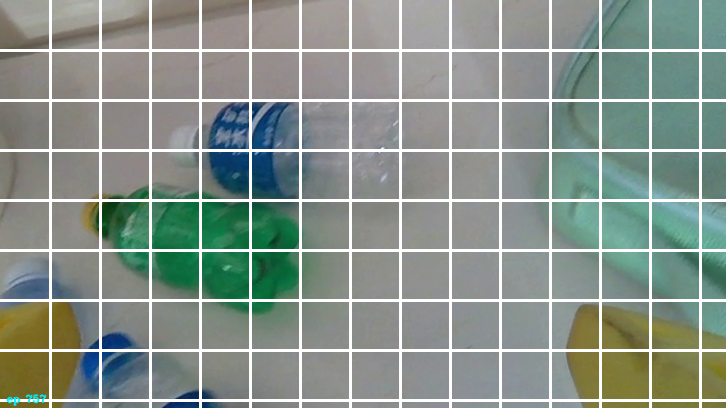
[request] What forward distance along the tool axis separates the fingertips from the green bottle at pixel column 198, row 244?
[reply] about 15.1 centimetres
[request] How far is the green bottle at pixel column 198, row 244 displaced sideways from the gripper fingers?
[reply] left 6.7 centimetres
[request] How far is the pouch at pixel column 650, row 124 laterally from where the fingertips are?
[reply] right 13.9 centimetres
